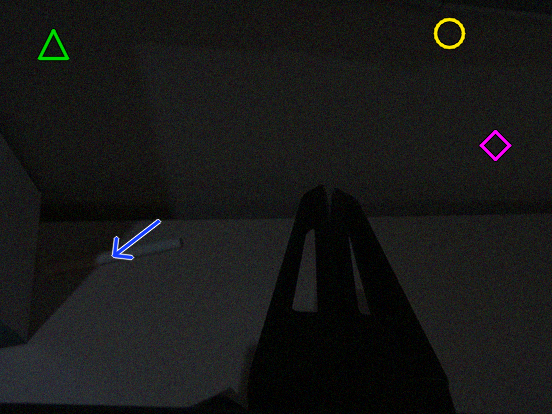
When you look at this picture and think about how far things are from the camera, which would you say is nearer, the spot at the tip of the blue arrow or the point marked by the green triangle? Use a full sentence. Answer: Of the two, the spot at the tip of the blue arrow and the point marked by the green triangle, the one nearest the camera is the point marked by the green triangle.
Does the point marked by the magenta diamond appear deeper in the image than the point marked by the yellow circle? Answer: yep
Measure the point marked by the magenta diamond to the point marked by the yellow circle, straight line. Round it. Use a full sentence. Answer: From the point marked by the magenta diamond to the point marked by the yellow circle it is 5 in.
